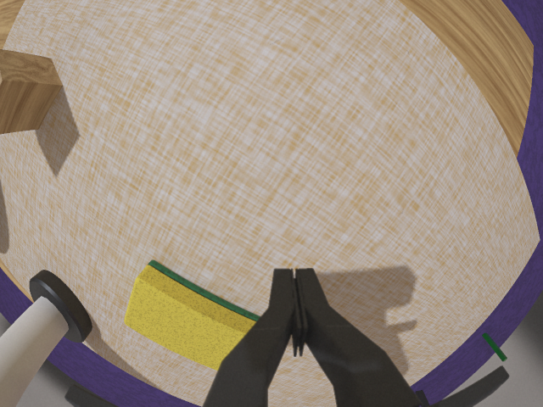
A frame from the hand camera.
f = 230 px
**Question:** is the sponge near column 185, row 316 further away than 20 centimetres from cam
Options: Yes | No
**Answer:** No

**Question:** For the log: distance between the point at column 350, row 315 and the sponge near column 185, row 316?
Options: 11.7 centimetres | 6.5 centimetres | 3.6 centimetres
**Answer:** 11.7 centimetres

**Question:** Depth-wise, the point at column 115, row 328 or the point at column 417, row 140: which comes first?
Options: the point at column 115, row 328 | the point at column 417, row 140
**Answer:** the point at column 417, row 140

**Question:** Say the depth of the point at column 107, row 57.
Options: 16.9 centimetres | 9.3 centimetres | 5.2 centimetres
**Answer:** 9.3 centimetres

**Question:** Guess how far the point at column 412, row 377 is from the lens.
Options: 19.5 centimetres | 9.8 centimetres
**Answer:** 19.5 centimetres

**Question:** Where along the depth axis is the point at column 260, row 68, counting from the camera?
Options: 10.1 centimetres | 34.9 centimetres | 64.9 centimetres | 18.7 centimetres
**Answer:** 10.1 centimetres

**Question:** Depth to the point at column 58, row 301, please.
Options: 13.0 centimetres | 26.2 centimetres
**Answer:** 13.0 centimetres

**Question:** Depth reading at the point at column 350, row 315?
Options: 31.1 centimetres | 14.8 centimetres
**Answer:** 14.8 centimetres

